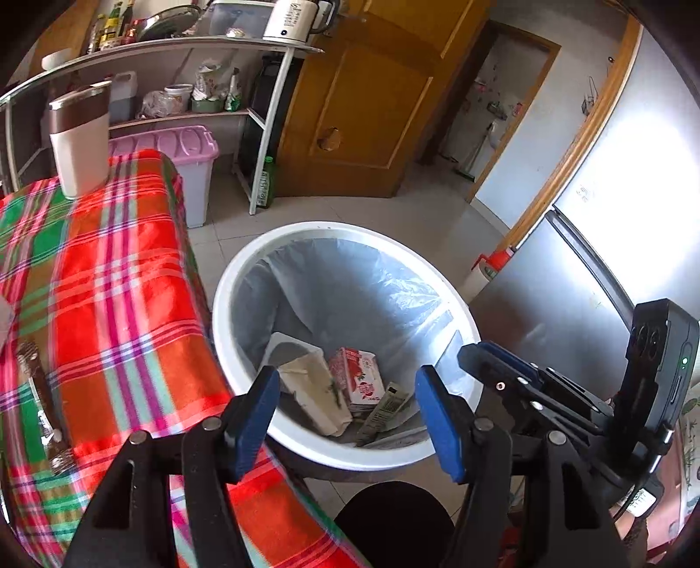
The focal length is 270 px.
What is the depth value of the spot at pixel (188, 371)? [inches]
roughly 5.7 in
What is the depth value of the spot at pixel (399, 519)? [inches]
roughly 8.4 in
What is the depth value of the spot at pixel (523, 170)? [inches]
roughly 68.4 in
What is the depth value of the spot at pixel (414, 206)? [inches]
roughly 67.1 in
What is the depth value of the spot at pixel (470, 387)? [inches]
roughly 8.2 in
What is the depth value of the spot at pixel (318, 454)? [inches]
roughly 5.4 in
